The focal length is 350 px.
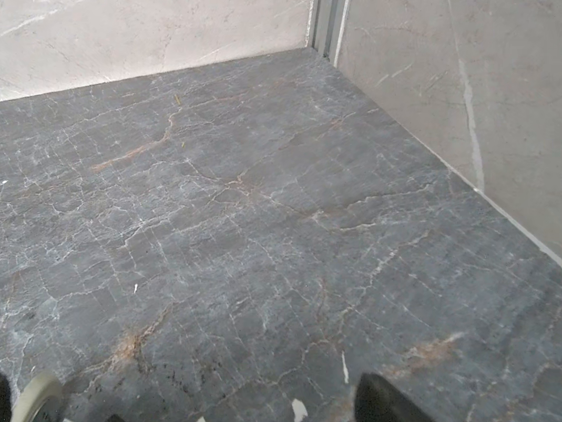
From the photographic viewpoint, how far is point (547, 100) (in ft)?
1.047

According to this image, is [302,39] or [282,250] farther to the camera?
[302,39]

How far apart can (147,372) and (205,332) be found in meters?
0.038

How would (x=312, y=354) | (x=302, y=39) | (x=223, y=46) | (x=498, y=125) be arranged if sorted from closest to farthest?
(x=312, y=354)
(x=498, y=125)
(x=223, y=46)
(x=302, y=39)

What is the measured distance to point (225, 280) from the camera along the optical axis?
23.3cm

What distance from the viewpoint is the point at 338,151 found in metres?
0.334

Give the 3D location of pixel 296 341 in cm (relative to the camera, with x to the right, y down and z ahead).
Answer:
(0.6, 6.8, 21.3)

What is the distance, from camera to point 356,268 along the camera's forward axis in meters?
0.253

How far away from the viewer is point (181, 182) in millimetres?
290

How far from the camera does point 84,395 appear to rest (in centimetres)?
17.3

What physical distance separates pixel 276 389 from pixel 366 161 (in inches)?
7.82

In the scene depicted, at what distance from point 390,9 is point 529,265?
0.289 metres

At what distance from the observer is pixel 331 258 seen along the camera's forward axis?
256 mm

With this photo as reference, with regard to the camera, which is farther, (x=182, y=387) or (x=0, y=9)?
(x=0, y=9)

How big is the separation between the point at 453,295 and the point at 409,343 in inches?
1.77

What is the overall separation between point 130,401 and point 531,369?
0.205 meters

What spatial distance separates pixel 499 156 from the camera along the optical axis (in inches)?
14.18

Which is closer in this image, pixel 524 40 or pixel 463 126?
pixel 524 40

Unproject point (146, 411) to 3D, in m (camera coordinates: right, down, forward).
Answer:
(-0.068, 0.095, 0.174)

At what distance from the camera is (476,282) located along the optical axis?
0.257 m

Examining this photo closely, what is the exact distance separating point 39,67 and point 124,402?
1.334 feet

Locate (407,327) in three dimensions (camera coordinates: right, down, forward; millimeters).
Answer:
(67, 60, 230)

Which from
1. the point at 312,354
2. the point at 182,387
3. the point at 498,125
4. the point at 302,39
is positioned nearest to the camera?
the point at 182,387
